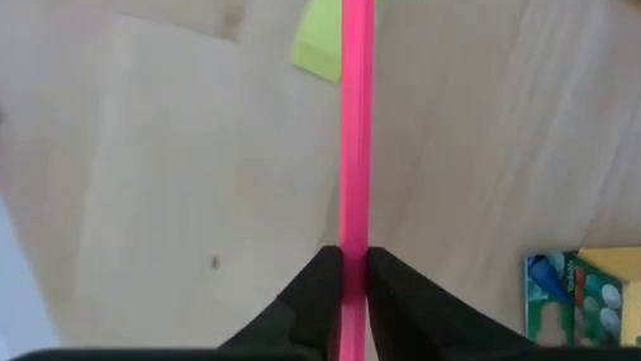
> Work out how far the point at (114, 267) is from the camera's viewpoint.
Somewhere near 162 millimetres.
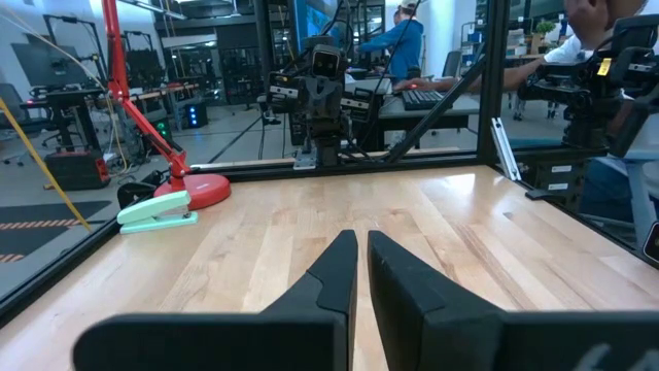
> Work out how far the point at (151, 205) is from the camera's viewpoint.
Somewhere near 554 millimetres.
